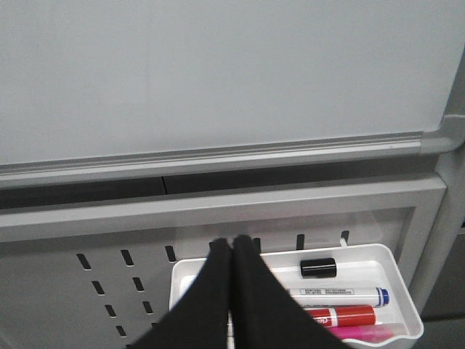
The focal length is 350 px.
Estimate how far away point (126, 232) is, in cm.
34.4
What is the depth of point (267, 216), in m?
0.34
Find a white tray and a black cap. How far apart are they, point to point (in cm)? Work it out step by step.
White tray: at (392, 265), depth ≈ 36.2 cm
Black cap: at (319, 268), depth ≈ 36.2 cm
Difference across the image ≈ 7.4 cm
Depth difference = 36.2 - 36.2 = 0.0 cm
Straight-line distance = sqrt(difference across the image^2 + depth difference^2) = sqrt(7.4^2 + 0.0^2) = 7.4 cm
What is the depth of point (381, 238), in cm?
38.1
